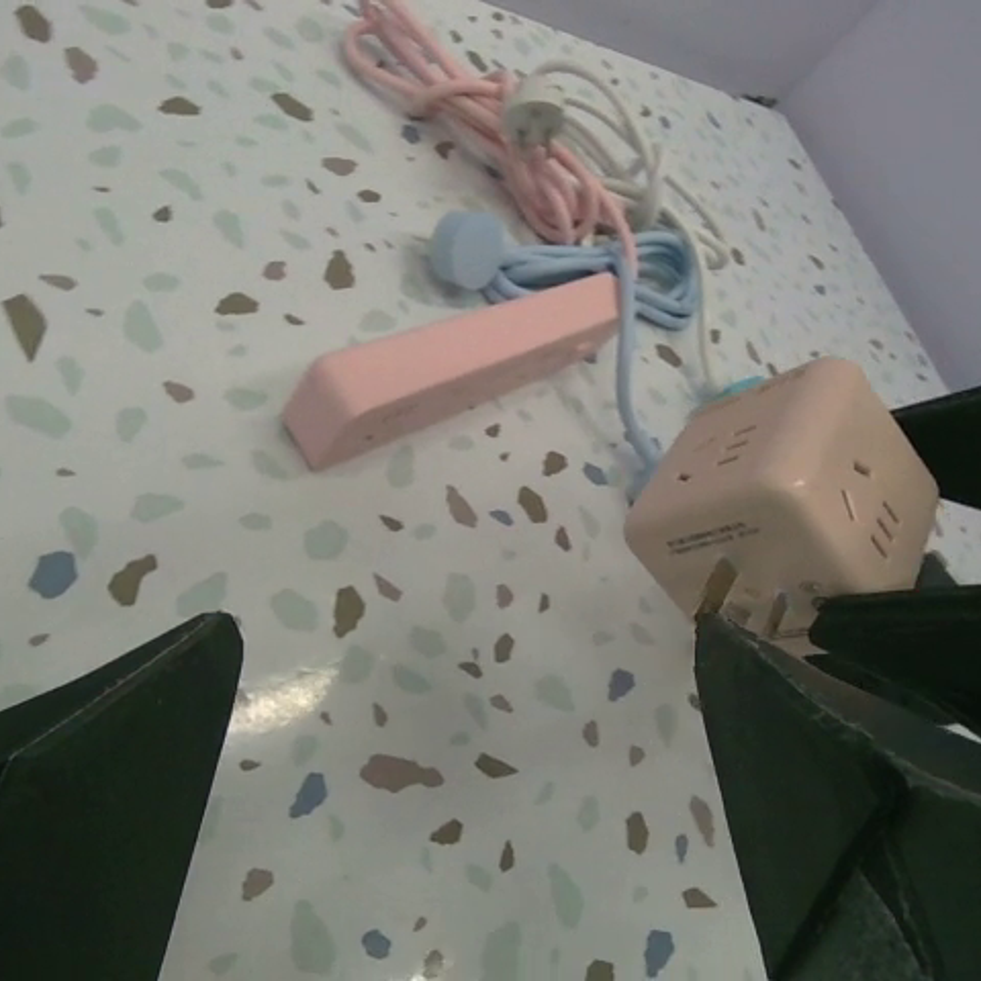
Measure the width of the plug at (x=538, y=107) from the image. Around 0.031 m
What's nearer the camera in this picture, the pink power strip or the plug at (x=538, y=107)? The pink power strip
